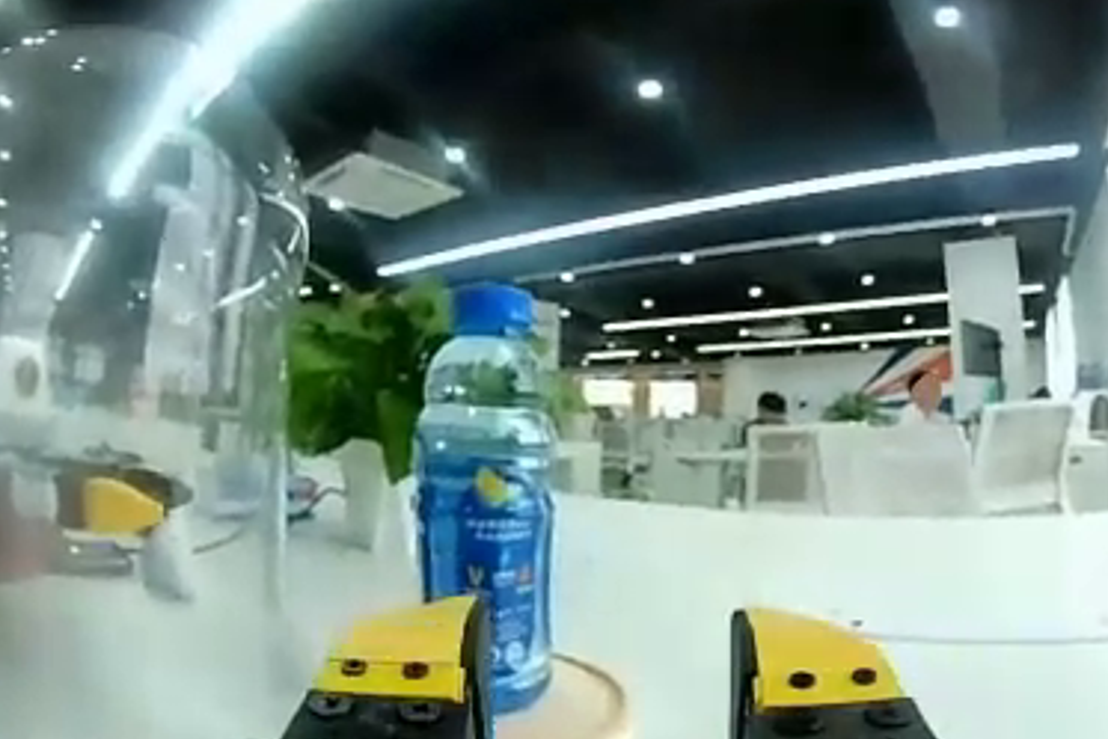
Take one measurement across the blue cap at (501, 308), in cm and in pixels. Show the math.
Real size: about 3.8 cm
Edge pixels: (455, 308), (533, 308)
Apparent size = 533 - 455 = 78 px
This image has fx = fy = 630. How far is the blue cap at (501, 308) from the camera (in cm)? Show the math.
Distance from the camera = focal length * real size / apparent size = 630 * 3.8 / 78 = 30.7 cm
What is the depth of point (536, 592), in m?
0.27
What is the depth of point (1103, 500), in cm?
204.0
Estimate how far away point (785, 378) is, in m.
5.11
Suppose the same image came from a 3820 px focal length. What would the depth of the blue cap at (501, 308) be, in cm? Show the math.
Distance from the camera = focal length * real size / apparent size = 3820 * 3.8 / 78 = 186.1 cm
